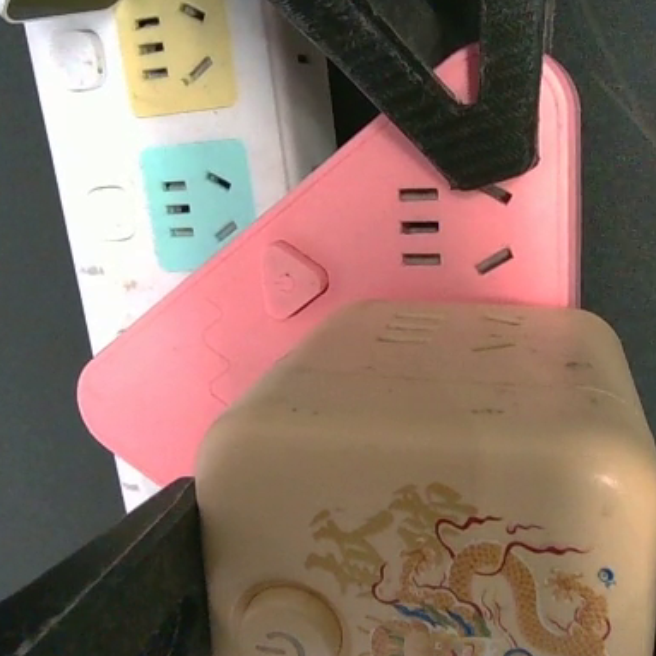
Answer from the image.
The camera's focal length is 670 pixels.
Tearing strips off a print of this image starting at its bottom, which of the cream cube plug near (432, 518) or the flat pink socket block near (374, 280) is torn away first?
Answer:
the cream cube plug
If a banner gradually covered the image from the top down, which of the cream cube plug near (432, 518) or the long white socket strip near (100, 124) would be hidden first?
Answer:
the long white socket strip
To push the cream cube plug near (432, 518) away from the long white socket strip near (100, 124), which side of the cream cube plug near (432, 518) does my hand go on, right or left, from the camera's view?
Answer:
left
Suppose the lens is sharp at the distance of the flat pink socket block near (374, 280). Is the cream cube plug near (432, 518) blurry from being behind the focus or in front of the focus?
Answer:
in front of the focus
If this were one lens of a stereo pair, which would show the smaller disparity between left and right images: the long white socket strip near (100, 124) or the cream cube plug near (432, 518)?
Answer:
the long white socket strip
If the flat pink socket block near (374, 280) tows the long white socket strip near (100, 124) behind it, which way is the pair heading in the image, right or left?
Answer:
right
